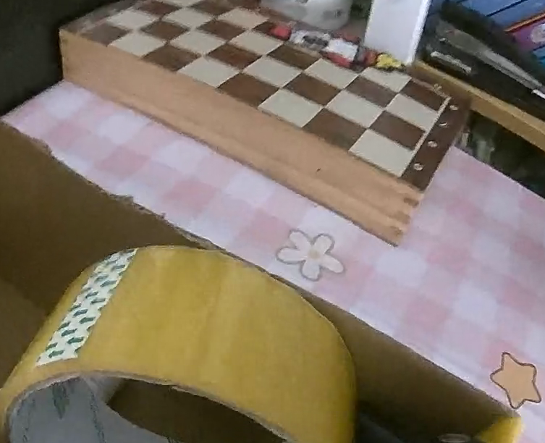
Operator: Which would the camera see as farther away: the spot at (55, 14) or the spot at (368, 292)?
Robot: spot at (55, 14)
Operator: I'm checking: the spot at (499, 199) further than 30 centimetres from the camera? Reply YES or NO.
Robot: YES
Operator: Camera-to-spot at (271, 50) range, in centimetres?
Robot: 38.1
Operator: the depth at the spot at (439, 200), in centimetres?
Robot: 37.0
Operator: How far is the spot at (425, 308) from me, looking through this camera, in centimetres?
Robot: 30.0
Operator: Depth estimate for the spot at (317, 202), please. Give it in centimetres.
Robot: 33.7
Operator: How far is the spot at (439, 200) located from the spot at (55, 14), in centimetres?
Robot: 32.7
Operator: how far the spot at (425, 308) from the spot at (271, 50)
Give it in centimetres.
Robot: 20.9
